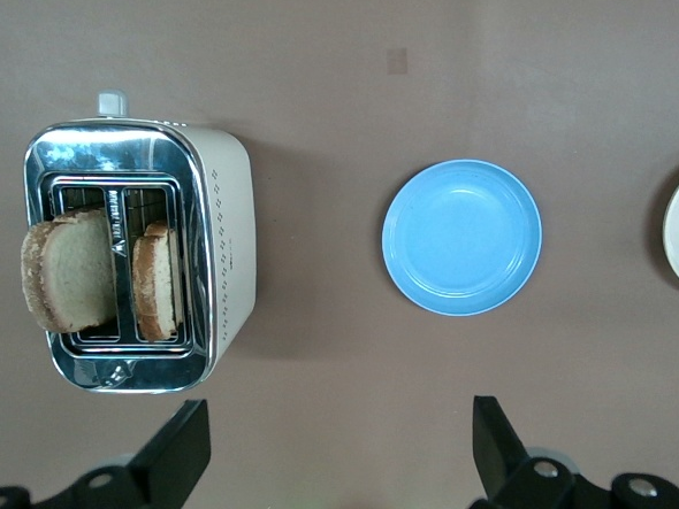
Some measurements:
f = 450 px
[request] Which lateral direction increases the gripper's distance from the bread slice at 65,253?
[reply] right
[request] Picture the gripper moving 900 millimeters forward the way it points: would its fingertips end up past the plate at 462,239? True or false?
[reply] True.
[request] right or left: where does the bread slice have to go to get to the plate at 462,239?
[reply] right
[request] Along the horizontal axis of the image, is the plate at 462,239 left or right of the toaster?
[reply] right
[request] Using the toaster as the origin, is the bread slice up or down along the image's vertical axis?
[reply] down
[request] To get to the bread slice, which way along the depth axis does the plate at 462,239 move, closer to the camera or farther from it?
[reply] closer
[request] Should the gripper move down or up in the image to stay away from the plate at 462,239?
[reply] down
